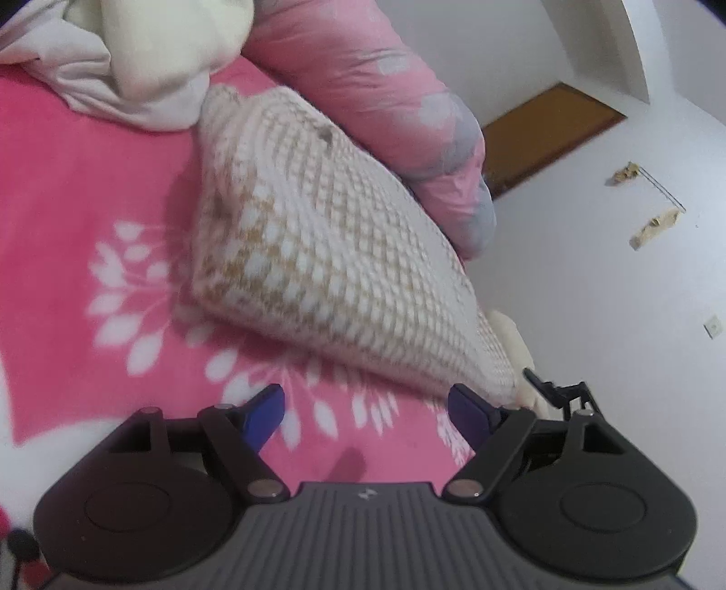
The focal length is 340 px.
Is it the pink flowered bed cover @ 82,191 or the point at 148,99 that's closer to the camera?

The pink flowered bed cover @ 82,191, by the look of it.

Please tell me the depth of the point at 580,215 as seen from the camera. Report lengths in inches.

63.6 in, roughly.

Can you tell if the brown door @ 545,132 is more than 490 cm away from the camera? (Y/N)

N

